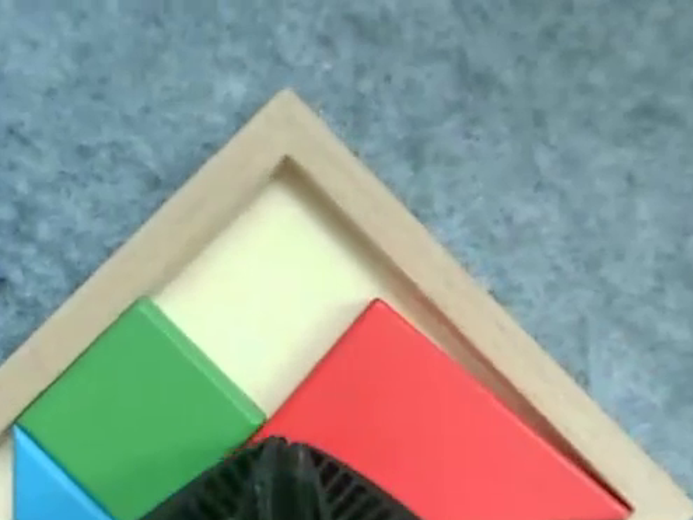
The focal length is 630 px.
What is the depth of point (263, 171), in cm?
12.9
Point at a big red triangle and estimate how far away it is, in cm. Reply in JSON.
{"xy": [387, 402], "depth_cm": 12.7}
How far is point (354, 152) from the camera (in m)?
0.137
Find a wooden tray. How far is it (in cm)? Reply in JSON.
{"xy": [283, 220], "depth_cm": 13.5}
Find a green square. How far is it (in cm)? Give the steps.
Position in the image: (143, 412)
Edges: (79, 482), (204, 356)
Size in pixels = √((204 - 79)² + (482 - 356)²) = 177 px
True size ≈ 3.6 cm
Distance = focal length × true size / size in pixels = 630 × 3.6 / 177 = 12.8 cm
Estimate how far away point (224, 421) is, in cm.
12.8
